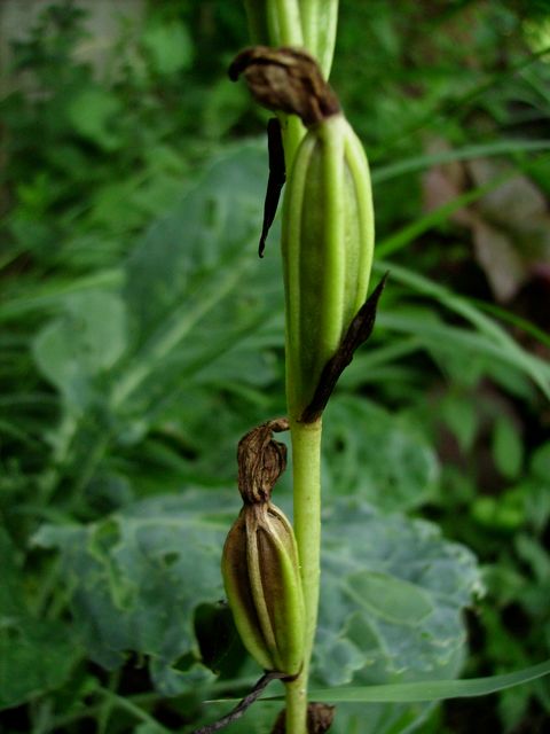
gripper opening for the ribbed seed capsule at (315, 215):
0.3 in.
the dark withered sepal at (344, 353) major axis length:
0.6 in.
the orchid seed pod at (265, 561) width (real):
0.3 in.
